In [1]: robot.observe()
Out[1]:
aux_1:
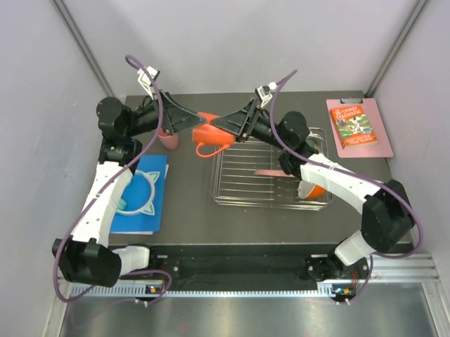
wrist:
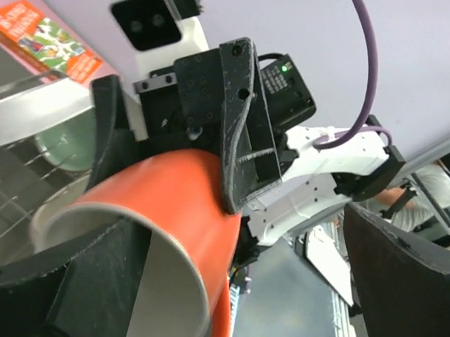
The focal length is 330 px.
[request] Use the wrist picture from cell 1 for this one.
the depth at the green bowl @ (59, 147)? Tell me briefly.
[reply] I'd estimate 563 millimeters.
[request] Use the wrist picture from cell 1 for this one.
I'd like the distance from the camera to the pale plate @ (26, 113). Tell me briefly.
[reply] The camera is 414 millimeters from the pale plate @ (26, 113).
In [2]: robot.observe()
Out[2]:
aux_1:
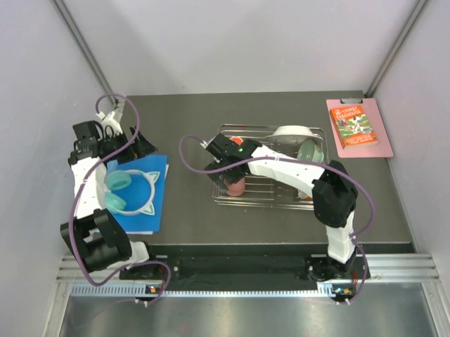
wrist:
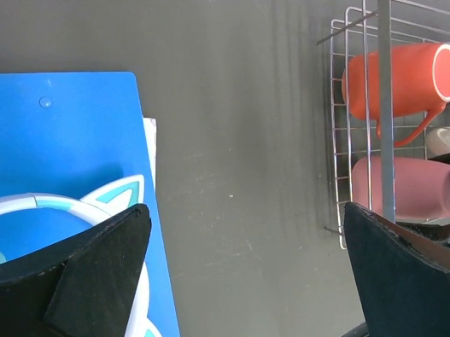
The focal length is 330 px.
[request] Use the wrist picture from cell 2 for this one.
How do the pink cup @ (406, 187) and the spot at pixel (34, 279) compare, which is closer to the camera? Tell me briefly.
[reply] The spot at pixel (34, 279) is the nearer one.
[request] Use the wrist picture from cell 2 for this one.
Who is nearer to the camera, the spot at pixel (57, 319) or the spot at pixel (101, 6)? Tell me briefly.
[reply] The spot at pixel (57, 319) is nearer the lens.
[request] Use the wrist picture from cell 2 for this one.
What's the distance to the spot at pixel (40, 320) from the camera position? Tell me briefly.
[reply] Around 75 millimeters.
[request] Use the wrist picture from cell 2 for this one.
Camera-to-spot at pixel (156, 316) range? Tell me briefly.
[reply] I'd say 314 millimeters.
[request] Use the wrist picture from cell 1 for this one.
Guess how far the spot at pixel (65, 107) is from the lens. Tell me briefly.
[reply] About 431 millimeters.
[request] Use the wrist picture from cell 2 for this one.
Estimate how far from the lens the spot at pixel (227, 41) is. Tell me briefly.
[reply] About 347 millimeters from the camera.
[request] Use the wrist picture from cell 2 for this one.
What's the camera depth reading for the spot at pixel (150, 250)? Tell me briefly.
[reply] About 310 millimeters from the camera.
